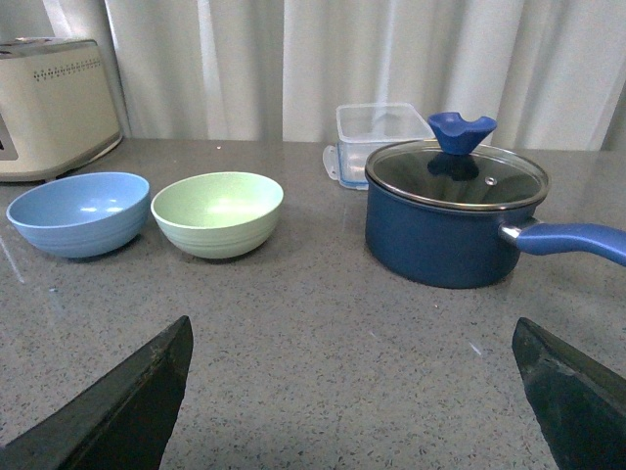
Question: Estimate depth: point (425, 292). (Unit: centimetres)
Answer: About 35.5 cm

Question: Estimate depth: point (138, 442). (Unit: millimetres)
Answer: About 74 mm

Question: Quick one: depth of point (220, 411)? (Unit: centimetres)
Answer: About 25.2 cm

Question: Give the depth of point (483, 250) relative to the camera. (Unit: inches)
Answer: About 13.1 in

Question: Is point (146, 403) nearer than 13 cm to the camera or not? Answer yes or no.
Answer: Yes

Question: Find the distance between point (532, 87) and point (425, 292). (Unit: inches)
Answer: About 21.6 in

